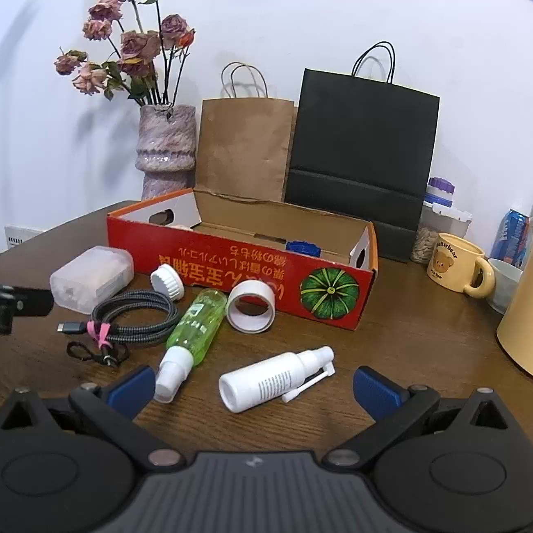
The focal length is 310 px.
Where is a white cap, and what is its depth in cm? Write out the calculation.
Pixel: (167, 280)
Edges: (155, 270), (182, 297)
Size in the image = √((182 − 155)² + (297 − 270)²) = 38 px
Physical size ≈ 4.0 cm
Distance = focal length × physical size ÷ size in the image = 310 × 4.0 ÷ 38 = 32.6 cm
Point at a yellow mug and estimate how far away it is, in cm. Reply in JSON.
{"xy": [458, 262], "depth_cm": 41.9}
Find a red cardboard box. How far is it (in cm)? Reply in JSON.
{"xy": [254, 270], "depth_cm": 31.2}
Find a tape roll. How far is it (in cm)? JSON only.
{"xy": [251, 307], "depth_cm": 31.9}
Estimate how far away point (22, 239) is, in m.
0.95
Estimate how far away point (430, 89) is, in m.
0.45
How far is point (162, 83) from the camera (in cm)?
54.2
